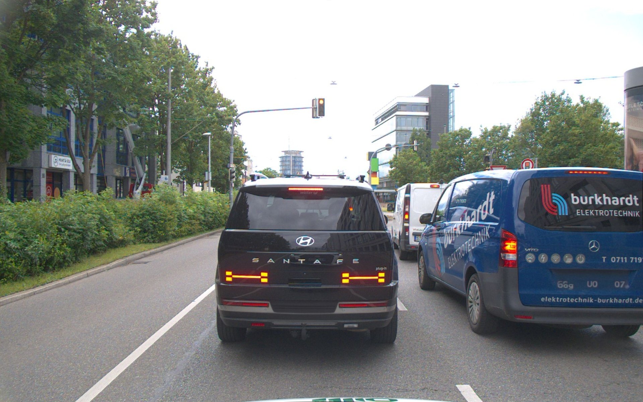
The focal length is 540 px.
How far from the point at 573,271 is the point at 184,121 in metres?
40.1

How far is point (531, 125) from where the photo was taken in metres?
61.6

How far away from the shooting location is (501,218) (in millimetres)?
5901

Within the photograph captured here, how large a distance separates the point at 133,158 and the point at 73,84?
58.1 ft

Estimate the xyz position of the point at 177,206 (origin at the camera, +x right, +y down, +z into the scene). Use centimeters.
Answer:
(-544, 32, 1968)

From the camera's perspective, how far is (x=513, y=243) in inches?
220

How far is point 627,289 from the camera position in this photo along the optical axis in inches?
215

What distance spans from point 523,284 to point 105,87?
81.3 ft

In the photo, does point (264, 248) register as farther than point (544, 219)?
No

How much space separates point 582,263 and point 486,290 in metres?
1.10

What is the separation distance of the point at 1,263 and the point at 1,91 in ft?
36.3

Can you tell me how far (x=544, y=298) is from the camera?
5.46 m

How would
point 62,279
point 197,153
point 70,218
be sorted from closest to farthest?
point 62,279 → point 70,218 → point 197,153

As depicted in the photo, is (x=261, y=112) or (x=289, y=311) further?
(x=261, y=112)

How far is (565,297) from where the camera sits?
5.47 metres

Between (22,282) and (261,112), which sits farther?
(261,112)

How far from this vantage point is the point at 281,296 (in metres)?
4.85

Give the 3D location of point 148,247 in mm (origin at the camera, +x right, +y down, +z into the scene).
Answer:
(-5404, 1422, 16359)

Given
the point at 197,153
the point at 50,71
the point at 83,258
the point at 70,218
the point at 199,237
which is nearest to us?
the point at 70,218

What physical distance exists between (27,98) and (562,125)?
130ft

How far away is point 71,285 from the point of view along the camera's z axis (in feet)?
34.1

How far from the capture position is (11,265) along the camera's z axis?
31.5ft

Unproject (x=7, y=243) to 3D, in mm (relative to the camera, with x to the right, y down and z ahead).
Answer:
(-5571, 767, 9438)
